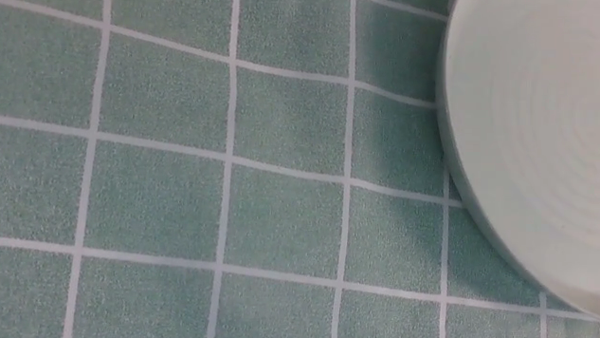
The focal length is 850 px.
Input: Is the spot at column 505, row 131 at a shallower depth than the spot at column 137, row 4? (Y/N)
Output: N
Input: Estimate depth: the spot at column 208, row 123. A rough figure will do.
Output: ~12 in
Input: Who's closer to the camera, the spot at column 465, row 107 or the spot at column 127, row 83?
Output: The spot at column 127, row 83
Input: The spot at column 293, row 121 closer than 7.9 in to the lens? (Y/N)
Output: N
